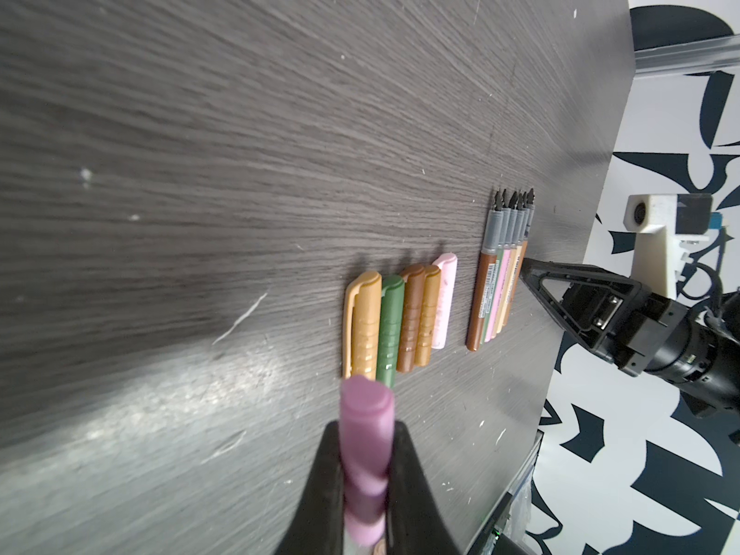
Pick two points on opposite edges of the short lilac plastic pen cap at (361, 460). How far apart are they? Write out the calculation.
Actual span ≈ 1.1 cm
Edges: (342, 460), (390, 460)
Apparent span = 390 - 342 = 48 px
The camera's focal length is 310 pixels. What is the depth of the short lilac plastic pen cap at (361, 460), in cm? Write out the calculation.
Depth = focal length * actual span / apparent span = 310 * 1.1 / 48 = 7.1 cm
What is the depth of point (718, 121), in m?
0.522
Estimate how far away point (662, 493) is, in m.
0.581
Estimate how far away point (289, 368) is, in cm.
13.1
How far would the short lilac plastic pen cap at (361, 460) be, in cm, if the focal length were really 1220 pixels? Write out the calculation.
Depth = focal length * actual span / apparent span = 1220 * 1.1 / 48 = 28.0 cm
